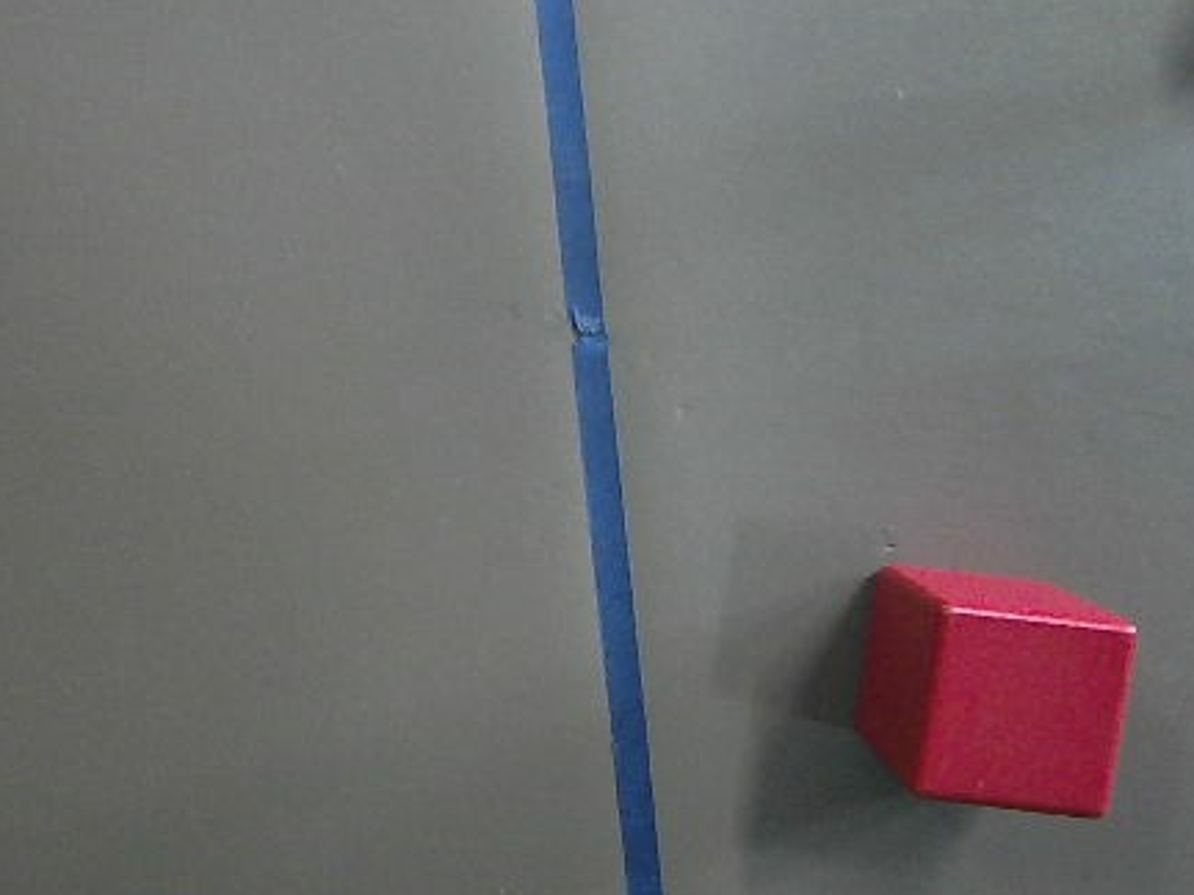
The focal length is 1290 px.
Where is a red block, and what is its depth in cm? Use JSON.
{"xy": [996, 675], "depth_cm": 30.6}
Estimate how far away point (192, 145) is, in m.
0.343
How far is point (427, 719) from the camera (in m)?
0.356
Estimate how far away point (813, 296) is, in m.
0.349
